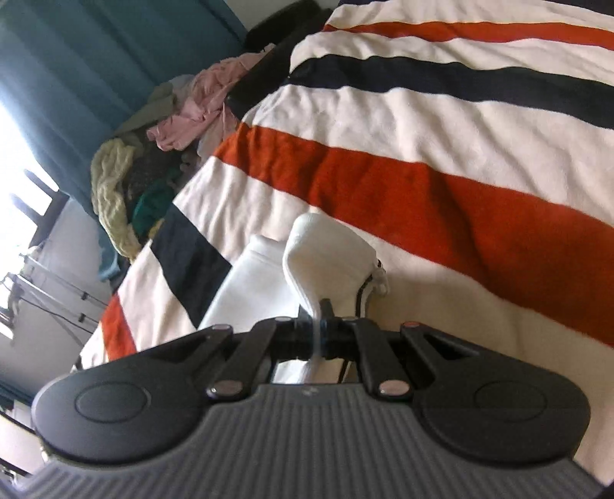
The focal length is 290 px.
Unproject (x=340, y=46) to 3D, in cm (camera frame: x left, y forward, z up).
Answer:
(-5.0, 44.6, 36.3)

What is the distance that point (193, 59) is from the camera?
1.295 meters

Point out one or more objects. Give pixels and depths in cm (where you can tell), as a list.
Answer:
- white garment [330, 257]
- striped blanket [441, 192]: 23.0 cm
- white cloth [246, 288]

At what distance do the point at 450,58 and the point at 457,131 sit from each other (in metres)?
0.163

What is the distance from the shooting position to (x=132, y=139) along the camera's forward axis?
1.067 meters

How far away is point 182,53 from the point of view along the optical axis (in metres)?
1.241

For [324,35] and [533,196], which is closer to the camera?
[533,196]

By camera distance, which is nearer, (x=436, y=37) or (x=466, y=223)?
(x=466, y=223)

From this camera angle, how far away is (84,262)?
3.899 ft

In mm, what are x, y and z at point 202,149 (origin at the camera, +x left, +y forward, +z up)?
(426, 1000, 345)

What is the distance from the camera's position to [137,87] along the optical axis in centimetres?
114.5

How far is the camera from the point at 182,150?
1.032m

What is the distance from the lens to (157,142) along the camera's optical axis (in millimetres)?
984

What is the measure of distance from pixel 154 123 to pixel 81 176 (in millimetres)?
489

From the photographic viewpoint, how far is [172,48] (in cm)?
119.3

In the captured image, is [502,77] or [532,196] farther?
[502,77]

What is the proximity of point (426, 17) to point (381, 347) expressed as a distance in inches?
23.68

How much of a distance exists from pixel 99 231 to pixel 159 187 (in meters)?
0.543
